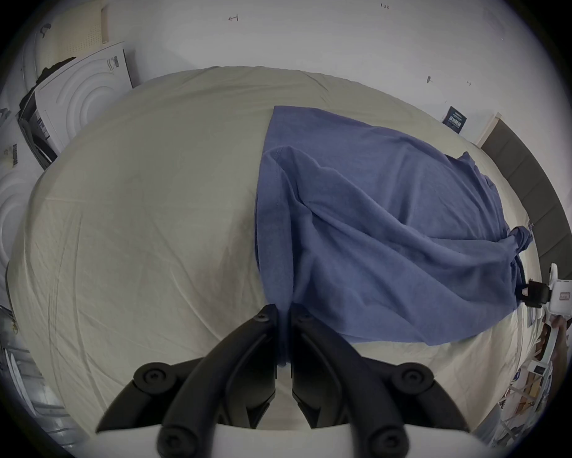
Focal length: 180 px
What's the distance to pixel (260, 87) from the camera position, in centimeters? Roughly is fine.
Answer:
About 32 centimeters
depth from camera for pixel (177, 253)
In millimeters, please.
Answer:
About 126 millimeters
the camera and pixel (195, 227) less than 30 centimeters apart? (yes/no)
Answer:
Yes
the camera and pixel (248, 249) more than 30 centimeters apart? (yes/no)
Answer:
No
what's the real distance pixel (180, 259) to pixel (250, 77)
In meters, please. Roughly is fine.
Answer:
About 0.55 meters
